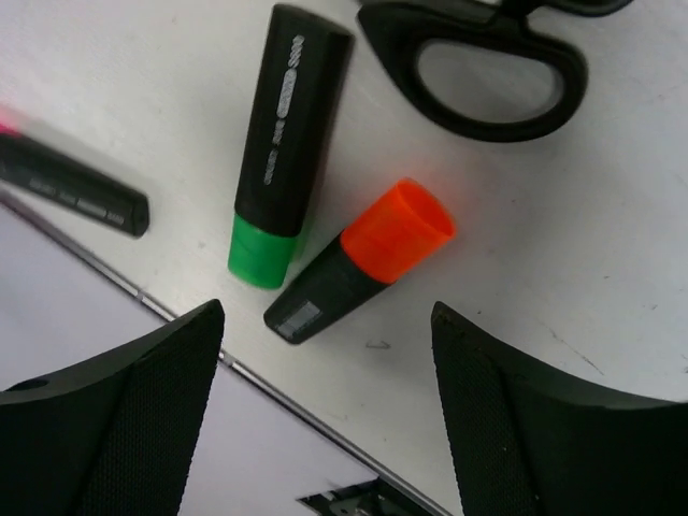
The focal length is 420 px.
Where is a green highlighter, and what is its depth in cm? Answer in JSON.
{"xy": [306, 47], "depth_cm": 11.7}
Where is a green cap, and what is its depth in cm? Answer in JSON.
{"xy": [261, 255], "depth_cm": 16.8}
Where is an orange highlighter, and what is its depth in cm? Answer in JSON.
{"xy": [406, 225], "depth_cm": 13.7}
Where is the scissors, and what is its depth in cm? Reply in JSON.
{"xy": [400, 29], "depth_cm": 11.0}
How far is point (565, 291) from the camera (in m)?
0.15
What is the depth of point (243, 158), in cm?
14.9
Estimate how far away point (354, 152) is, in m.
0.14
